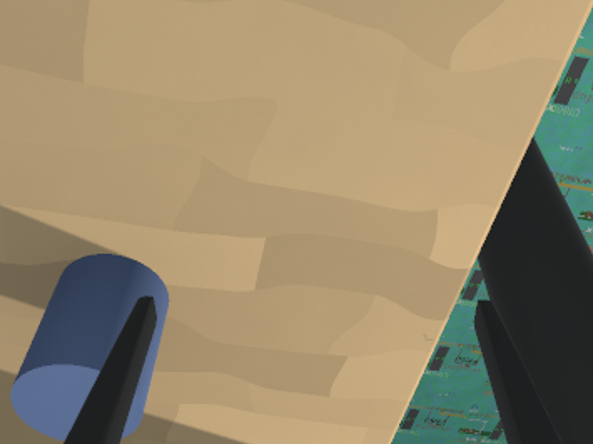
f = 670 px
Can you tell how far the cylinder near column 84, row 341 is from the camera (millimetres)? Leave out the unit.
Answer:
175
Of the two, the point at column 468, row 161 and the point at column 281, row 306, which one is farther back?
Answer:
point at column 281, row 306
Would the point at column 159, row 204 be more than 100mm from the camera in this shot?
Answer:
yes
